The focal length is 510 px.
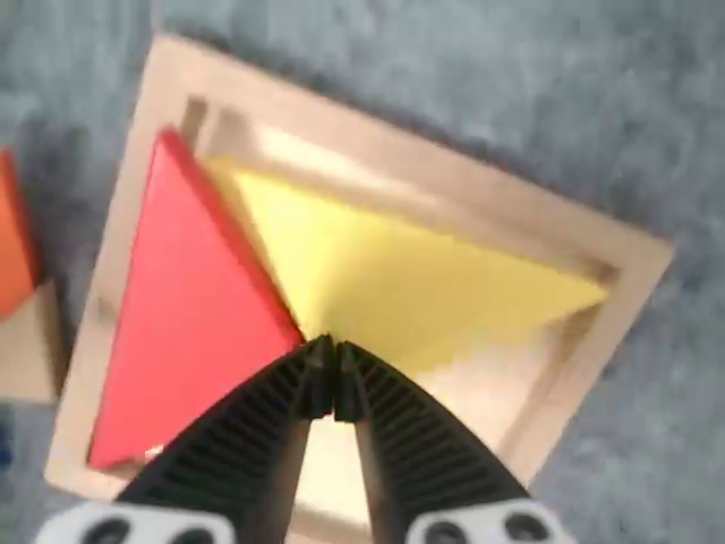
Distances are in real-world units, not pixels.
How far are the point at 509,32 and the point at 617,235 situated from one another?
51mm

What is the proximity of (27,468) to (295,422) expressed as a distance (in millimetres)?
98

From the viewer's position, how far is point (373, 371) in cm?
11.0

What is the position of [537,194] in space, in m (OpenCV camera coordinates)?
(0.040, -0.016, 0.115)

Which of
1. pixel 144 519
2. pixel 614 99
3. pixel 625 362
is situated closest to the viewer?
pixel 144 519

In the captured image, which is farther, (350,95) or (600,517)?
(600,517)

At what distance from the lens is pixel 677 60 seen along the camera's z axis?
0.110m

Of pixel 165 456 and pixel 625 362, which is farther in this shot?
pixel 625 362

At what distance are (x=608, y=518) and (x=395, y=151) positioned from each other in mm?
125

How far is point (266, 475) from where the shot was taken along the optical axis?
85 millimetres

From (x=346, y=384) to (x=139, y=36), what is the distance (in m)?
0.089

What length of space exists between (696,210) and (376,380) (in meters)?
0.084

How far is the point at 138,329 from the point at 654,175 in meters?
0.127

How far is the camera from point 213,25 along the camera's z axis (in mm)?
113

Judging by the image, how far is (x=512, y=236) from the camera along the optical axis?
12.2 centimetres

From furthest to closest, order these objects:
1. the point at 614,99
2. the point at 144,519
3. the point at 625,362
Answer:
the point at 625,362 > the point at 614,99 > the point at 144,519

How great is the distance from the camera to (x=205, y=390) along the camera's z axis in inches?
5.15

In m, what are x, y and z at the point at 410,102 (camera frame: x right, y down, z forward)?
(0.012, -0.038, 0.118)

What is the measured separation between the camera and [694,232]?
12.2 centimetres

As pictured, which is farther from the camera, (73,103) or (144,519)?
(73,103)

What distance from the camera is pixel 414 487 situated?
82 millimetres

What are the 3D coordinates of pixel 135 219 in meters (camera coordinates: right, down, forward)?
(-0.053, -0.011, 0.123)

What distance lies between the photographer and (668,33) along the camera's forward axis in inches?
4.27
